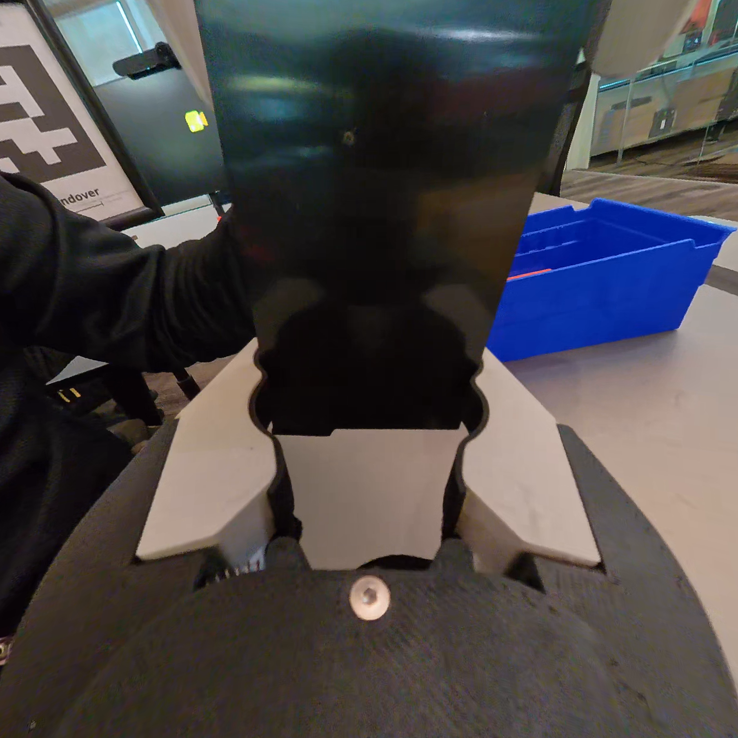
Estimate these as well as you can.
Relative to the camera, the table at (613, 425) sits at a depth of 27 cm.
Relative to the camera, the black sleeve at (83, 285) sits at a depth of 30 cm.
Relative to the camera, the blue bin at (605, 303) sits at a depth of 32 cm.
Relative to the camera, the glossy black flat panel at (371, 150) sits at a depth of 7 cm.
Relative to the camera, point (316, 115) sits at a depth of 7 cm.
Relative to the camera, point (736, 25) sits at a depth of 339 cm.
Seen from the camera, point (728, 357) lies at a depth of 30 cm.
As far as I can tell, point (225, 194) is 336 cm from the camera.
